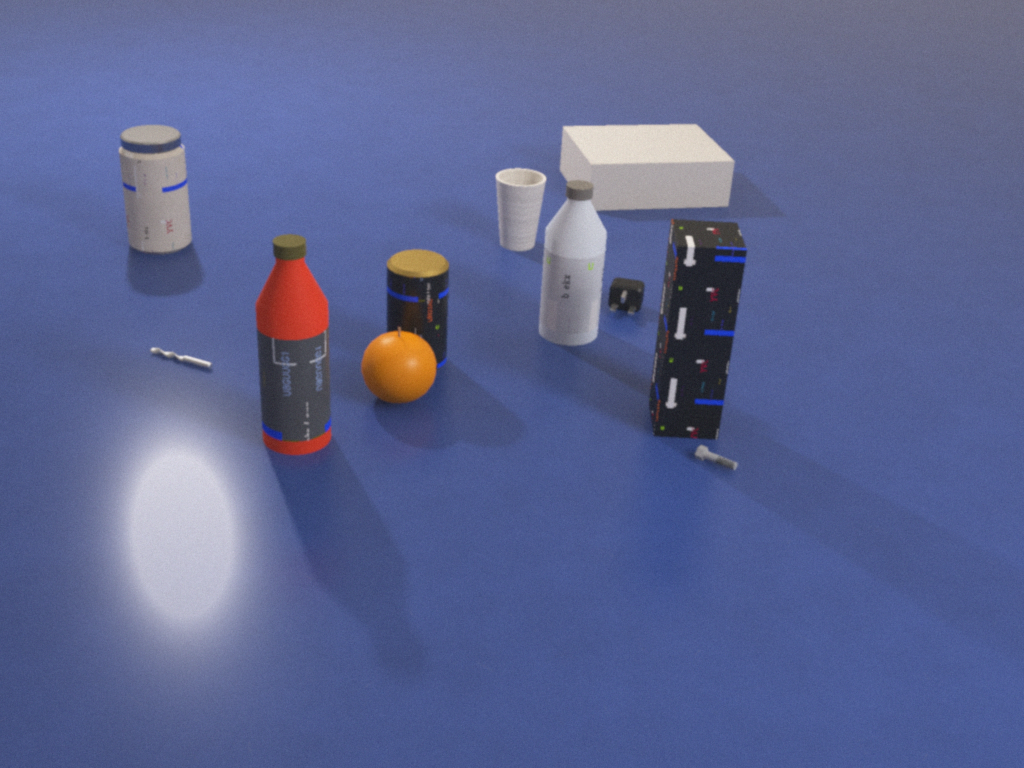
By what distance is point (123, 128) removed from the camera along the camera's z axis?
2.018 m

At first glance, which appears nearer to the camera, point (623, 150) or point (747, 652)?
point (747, 652)

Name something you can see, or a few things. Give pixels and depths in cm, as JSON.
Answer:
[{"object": "bottle", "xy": [293, 353], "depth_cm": 115.4}]

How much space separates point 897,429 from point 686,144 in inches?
27.70

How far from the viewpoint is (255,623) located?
0.994 metres

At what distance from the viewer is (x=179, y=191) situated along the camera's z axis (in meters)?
1.572

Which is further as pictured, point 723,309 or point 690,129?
point 690,129

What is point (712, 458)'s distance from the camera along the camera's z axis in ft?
4.026

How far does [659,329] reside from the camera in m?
1.270

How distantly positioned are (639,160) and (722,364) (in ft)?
2.098

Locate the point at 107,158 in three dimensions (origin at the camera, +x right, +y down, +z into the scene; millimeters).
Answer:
(-612, -341, 1894)

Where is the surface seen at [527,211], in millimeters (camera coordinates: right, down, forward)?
(20, -225, 1635)

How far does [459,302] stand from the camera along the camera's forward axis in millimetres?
1521

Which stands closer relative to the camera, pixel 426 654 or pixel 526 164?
pixel 426 654

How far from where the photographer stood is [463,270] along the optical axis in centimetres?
160.3

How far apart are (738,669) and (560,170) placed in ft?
3.676

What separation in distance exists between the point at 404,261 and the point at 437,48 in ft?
4.415

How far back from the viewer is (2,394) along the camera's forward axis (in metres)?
1.279
